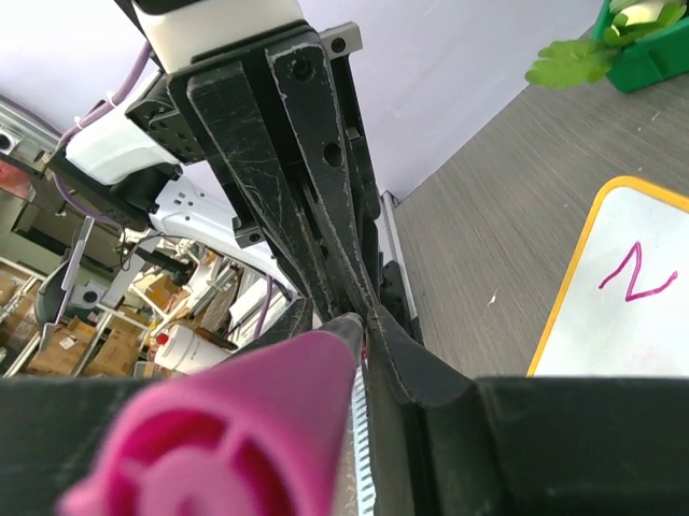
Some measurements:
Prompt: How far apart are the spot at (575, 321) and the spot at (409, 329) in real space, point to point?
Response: Just about 27.5 centimetres.

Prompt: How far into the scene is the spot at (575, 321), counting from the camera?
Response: The camera is 27.2 centimetres from the spot at (575, 321).

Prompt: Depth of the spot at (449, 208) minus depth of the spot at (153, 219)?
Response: 13.6 centimetres farther.

